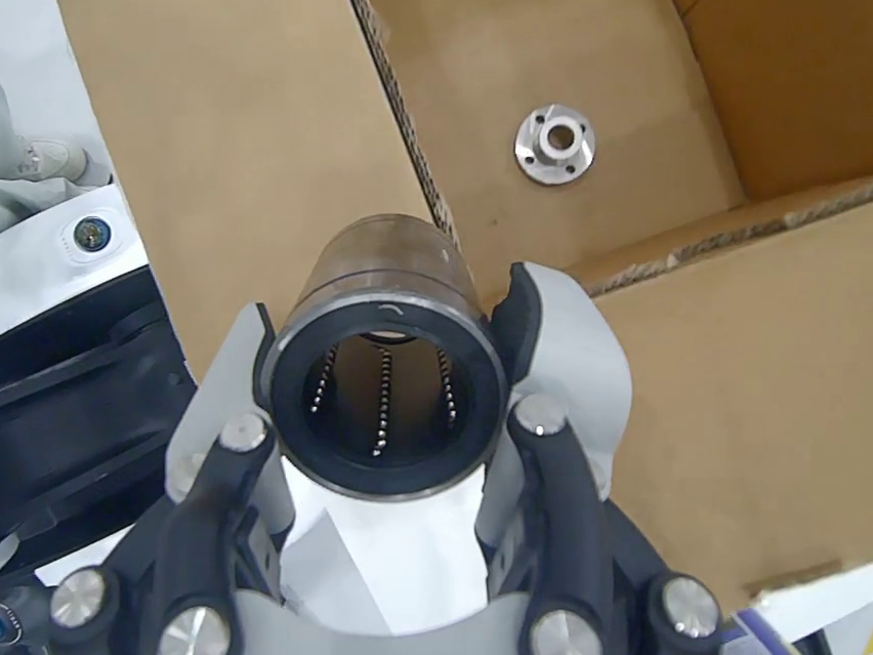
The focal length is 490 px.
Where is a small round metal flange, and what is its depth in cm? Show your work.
Pixel: (555, 138)
Edges: (554, 104), (554, 185)
Apparent size = 185 - 104 = 81 px
Real size ~ 5.9 cm
Distance from the camera = focal length * real size / apparent size = 490 * 5.9 / 81 = 35.7 cm
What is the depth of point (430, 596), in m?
0.39
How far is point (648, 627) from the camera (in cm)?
6.6
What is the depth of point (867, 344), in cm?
19.0
